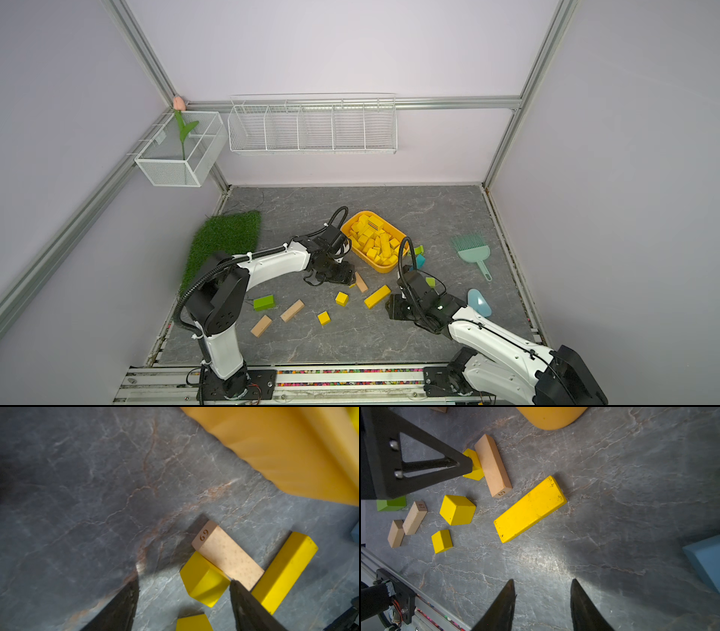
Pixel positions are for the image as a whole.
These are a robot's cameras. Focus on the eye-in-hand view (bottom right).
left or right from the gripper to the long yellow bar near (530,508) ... Left
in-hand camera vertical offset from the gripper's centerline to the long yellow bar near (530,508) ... 3.3 cm up
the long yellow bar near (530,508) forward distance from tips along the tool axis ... 6.3 cm
